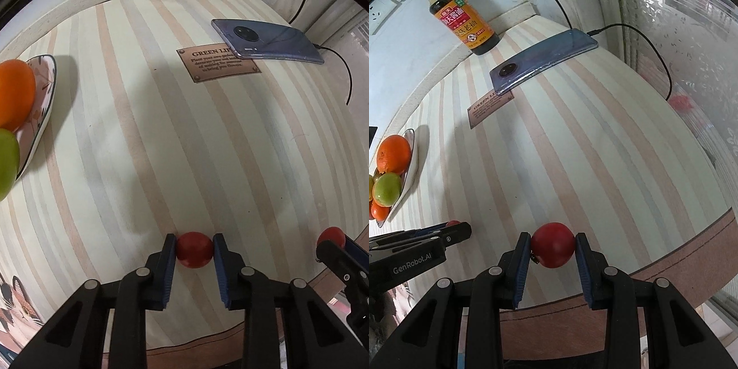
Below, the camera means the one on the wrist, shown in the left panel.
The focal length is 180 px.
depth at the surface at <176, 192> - 13.3 centimetres
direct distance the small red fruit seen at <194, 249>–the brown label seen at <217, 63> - 16.7 centimetres
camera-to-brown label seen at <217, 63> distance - 13.9 centimetres
